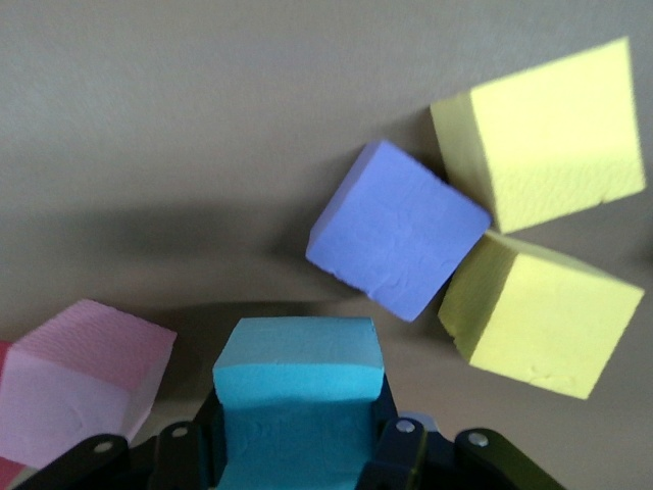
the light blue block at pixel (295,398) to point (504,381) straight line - 17.5 centimetres
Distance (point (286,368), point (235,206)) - 11.9 centimetres
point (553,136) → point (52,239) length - 26.8 centimetres
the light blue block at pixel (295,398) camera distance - 13.3 centimetres
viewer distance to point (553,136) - 15.7 centimetres
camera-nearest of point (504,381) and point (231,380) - Point (231,380)
